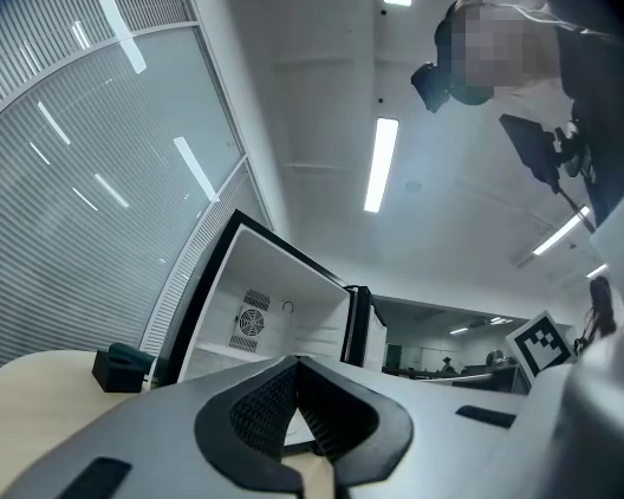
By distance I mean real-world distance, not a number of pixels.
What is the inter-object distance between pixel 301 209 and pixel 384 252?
5.265ft

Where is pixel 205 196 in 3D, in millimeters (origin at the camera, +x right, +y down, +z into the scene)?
(-724, -379, 1095)

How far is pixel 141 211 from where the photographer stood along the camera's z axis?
25.90 inches

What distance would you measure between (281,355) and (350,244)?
280.3cm

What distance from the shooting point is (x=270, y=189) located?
2.099m

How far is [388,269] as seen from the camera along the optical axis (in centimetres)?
308.5

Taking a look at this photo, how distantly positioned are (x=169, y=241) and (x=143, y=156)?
47.9 centimetres

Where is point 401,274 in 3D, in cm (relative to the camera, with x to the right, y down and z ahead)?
(159.1, 42.6, 301.6)

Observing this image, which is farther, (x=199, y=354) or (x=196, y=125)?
(x=196, y=125)

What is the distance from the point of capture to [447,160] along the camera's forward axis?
1893 millimetres

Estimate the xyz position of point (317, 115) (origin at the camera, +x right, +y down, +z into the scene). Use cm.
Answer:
(9.1, -166.1, 198.1)

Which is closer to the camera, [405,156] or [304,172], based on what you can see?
[405,156]

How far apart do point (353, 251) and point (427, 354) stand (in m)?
3.753

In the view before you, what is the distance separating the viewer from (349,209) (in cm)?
278.9

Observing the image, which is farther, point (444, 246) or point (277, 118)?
point (444, 246)

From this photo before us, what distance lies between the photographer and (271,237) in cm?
38.0

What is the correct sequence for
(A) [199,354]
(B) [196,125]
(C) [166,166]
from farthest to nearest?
(B) [196,125] > (C) [166,166] > (A) [199,354]

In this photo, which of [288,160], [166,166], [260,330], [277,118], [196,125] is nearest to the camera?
[260,330]

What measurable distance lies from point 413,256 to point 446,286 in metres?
0.866

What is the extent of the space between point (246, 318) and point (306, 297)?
0.668ft

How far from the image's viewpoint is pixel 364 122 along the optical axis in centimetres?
190.7

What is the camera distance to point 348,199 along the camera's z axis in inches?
105.04

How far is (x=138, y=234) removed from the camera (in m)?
0.656
